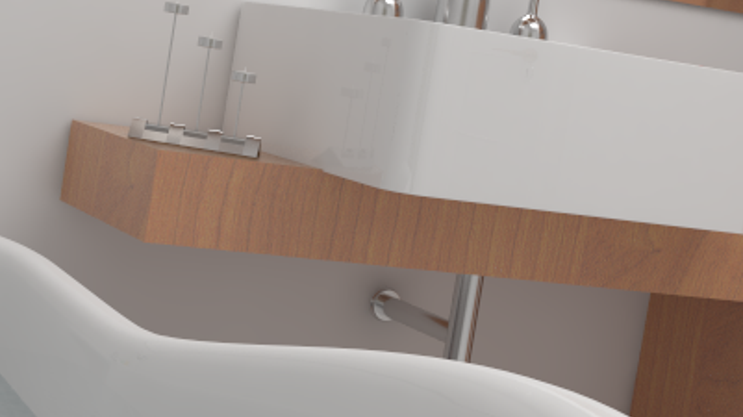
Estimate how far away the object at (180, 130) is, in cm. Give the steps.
Edges: (184, 4), (184, 146)
True size ≈ 19.8 cm
Size in pixels = 146 - 4 = 142 px
Focal length ≈ 1640 px
Distance = focal length · true size / size in pixels = 1640 · 19.8 / 142 = 228.7 cm
